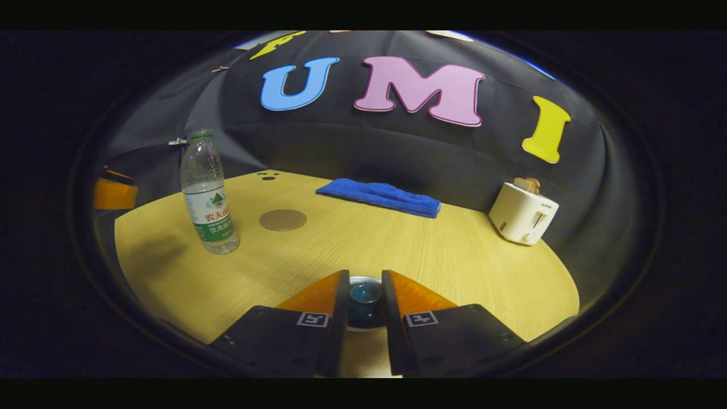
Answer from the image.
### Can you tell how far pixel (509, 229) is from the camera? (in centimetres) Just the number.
41.4

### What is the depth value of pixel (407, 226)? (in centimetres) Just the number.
44.1

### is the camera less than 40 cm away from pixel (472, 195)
Nope.

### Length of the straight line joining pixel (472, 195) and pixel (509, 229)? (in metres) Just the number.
0.217

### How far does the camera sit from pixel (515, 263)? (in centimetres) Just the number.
30.0

